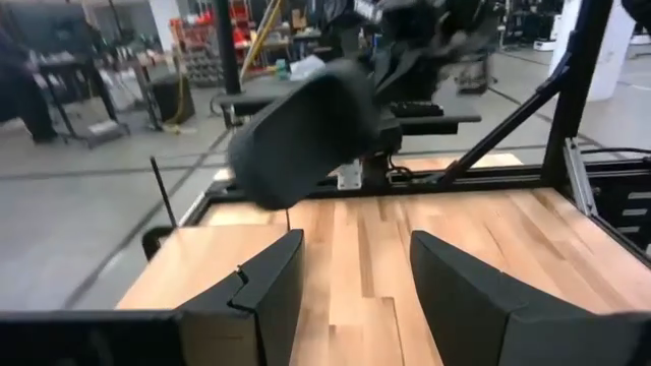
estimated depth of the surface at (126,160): 3.4 m
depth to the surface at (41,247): 2.1 m
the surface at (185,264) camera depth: 0.5 m
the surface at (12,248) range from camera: 2.1 m
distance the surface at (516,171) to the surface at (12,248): 2.9 m
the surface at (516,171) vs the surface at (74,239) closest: The surface at (516,171)
